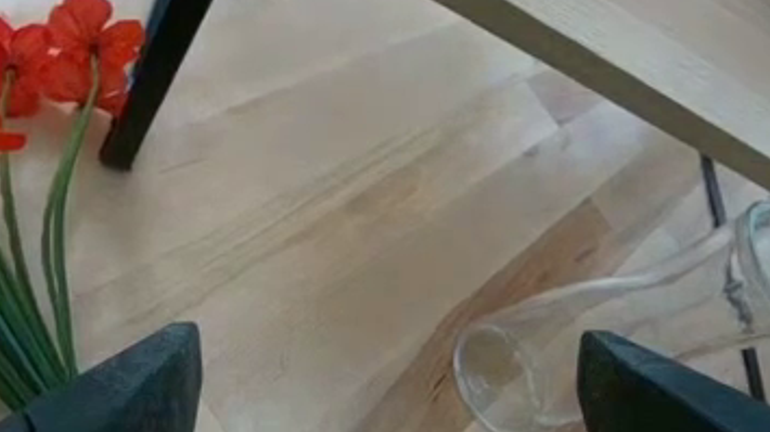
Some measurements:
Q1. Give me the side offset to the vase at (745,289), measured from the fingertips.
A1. Roughly 12.7 cm to the right.

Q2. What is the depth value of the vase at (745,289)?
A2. Around 23.5 cm.

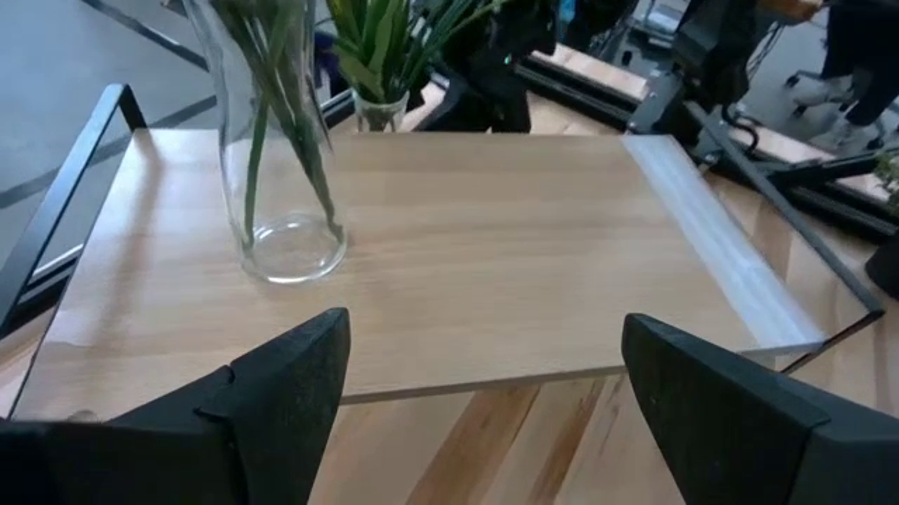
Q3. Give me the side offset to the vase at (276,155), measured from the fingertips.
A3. Roughly 8.7 cm to the left.

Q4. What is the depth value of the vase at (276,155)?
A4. Around 19.7 cm.

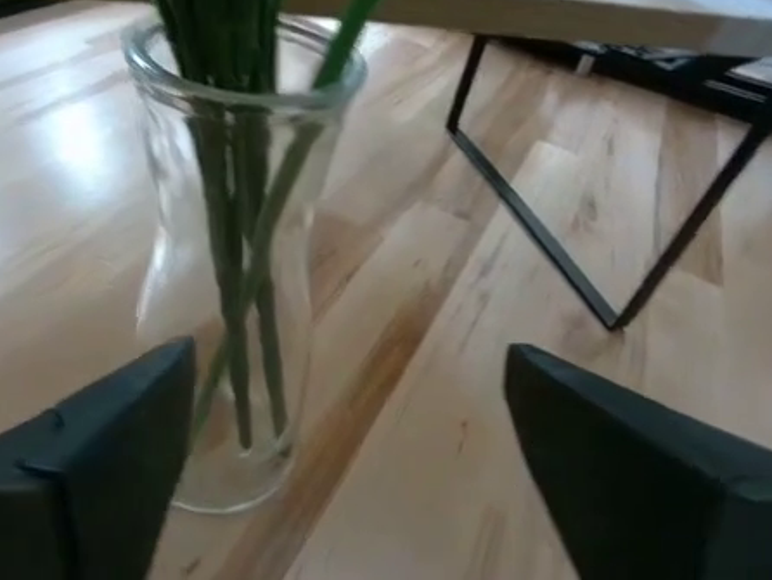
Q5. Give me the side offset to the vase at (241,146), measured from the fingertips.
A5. Roughly 2.3 cm to the left.

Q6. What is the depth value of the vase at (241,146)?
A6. Around 10.8 cm.

